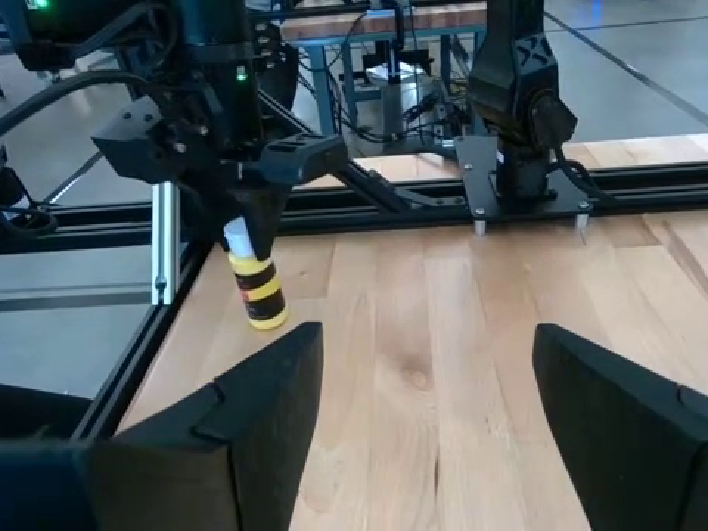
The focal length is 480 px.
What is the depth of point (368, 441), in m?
0.325
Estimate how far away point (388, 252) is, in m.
0.499
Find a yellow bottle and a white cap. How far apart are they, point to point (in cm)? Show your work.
Yellow bottle: pixel (254, 272), depth ≈ 38.4 cm
White cap: pixel (235, 229), depth ≈ 37.2 cm
Difference in the image plane ≈ 3.5 cm
Depth difference = 38.4 − 37.2 = 1.2 cm
Total distance = √(difference in the image plane² + depth difference²) = √(3.5² + 1.2²) = 3.7 cm
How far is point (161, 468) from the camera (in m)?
0.044
